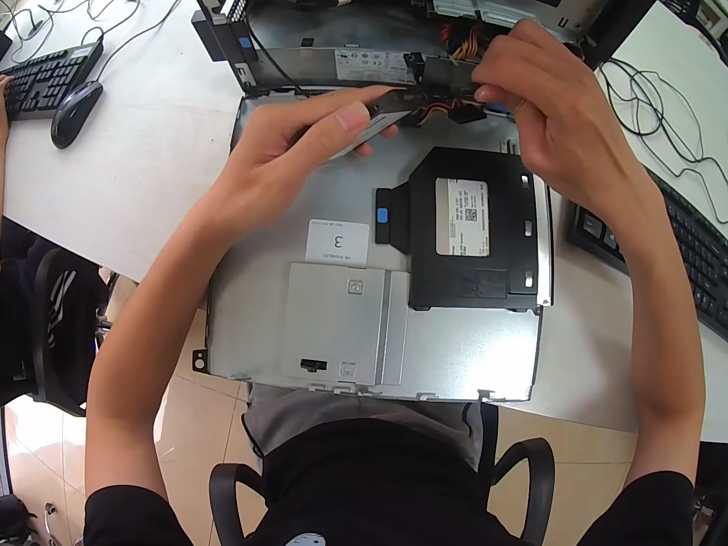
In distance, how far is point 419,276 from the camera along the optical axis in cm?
26.7

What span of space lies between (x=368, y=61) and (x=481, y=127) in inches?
4.50

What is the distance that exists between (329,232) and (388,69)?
0.156 meters

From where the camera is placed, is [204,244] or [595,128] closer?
[595,128]

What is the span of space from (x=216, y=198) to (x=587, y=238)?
1.048 feet

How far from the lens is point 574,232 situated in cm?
27.9

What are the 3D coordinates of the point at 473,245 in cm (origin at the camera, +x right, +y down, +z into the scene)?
(8.9, -2.2, 26.6)

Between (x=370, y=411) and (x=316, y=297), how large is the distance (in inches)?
10.87

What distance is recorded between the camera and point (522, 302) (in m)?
0.263

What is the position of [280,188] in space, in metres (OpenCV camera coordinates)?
(-0.047, -0.048, 0.185)

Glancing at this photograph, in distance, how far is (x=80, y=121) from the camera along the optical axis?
29.8 cm

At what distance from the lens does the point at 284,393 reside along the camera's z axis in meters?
0.510

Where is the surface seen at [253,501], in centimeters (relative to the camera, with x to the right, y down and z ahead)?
(-17.5, 38.3, 45.5)

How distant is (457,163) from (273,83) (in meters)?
0.186

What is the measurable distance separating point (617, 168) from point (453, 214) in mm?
139

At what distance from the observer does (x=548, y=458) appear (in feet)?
1.459

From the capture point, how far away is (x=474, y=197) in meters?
0.268

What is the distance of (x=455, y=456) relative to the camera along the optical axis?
42.8 centimetres

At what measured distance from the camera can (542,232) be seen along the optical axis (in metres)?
0.263
